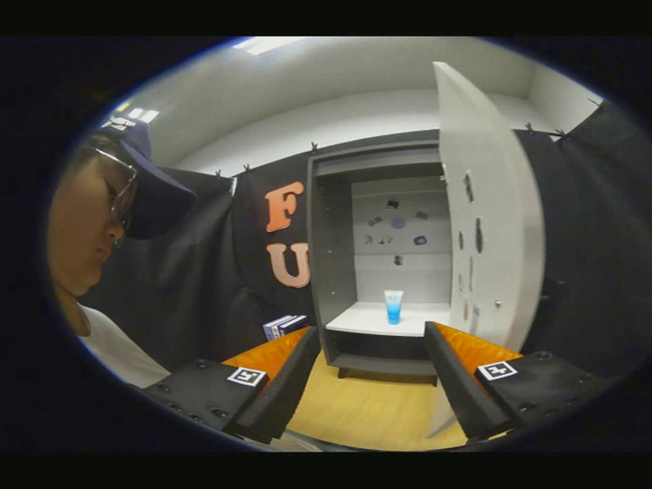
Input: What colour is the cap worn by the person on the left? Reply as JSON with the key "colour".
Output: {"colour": "dark blue"}
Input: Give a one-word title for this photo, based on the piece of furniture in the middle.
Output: Cabinet
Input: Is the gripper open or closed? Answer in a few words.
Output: It is open.
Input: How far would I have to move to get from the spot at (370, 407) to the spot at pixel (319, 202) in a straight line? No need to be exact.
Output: approx 0.9 meters
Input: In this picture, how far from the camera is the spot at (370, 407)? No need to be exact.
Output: 0.6 meters from the camera.
